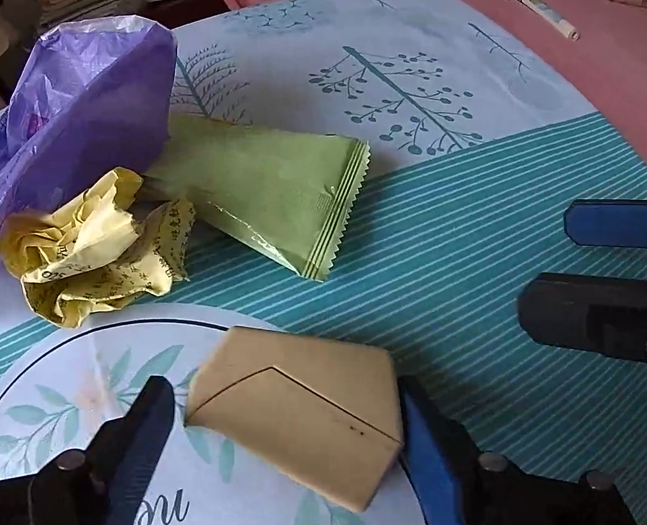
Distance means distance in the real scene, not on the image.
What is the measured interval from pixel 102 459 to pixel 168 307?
7.7 cm

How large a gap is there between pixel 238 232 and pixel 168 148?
5.2cm

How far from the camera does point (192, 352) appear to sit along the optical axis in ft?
0.432

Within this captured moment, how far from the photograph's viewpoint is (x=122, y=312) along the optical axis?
139 mm

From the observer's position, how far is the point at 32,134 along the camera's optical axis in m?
0.139

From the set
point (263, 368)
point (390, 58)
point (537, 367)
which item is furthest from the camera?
point (390, 58)

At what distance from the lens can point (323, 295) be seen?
0.143 meters

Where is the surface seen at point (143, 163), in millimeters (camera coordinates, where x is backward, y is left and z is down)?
(-142, 71, -41)

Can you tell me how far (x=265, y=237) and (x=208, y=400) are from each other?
61mm

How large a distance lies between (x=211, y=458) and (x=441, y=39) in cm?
28.2

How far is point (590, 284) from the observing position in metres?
0.078

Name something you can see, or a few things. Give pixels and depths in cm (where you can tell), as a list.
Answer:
- crumpled yellow paper [87,249]: 9.8 cm
- pink sheet [627,65]
- marker pen [544,10]: 57.4 cm
- small beige box [304,414]: 10.0 cm
- green wrapper [271,190]: 14.3 cm
- bed cover [469,268]: 14.9 cm

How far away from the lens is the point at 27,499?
0.179ft

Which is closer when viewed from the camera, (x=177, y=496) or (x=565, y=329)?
(x=565, y=329)

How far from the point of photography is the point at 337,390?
0.342 ft

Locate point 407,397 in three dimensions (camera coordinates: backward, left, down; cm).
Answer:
(-10.7, -2.5, 3.8)

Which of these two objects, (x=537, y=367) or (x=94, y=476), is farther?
(x=537, y=367)

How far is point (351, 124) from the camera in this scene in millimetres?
188
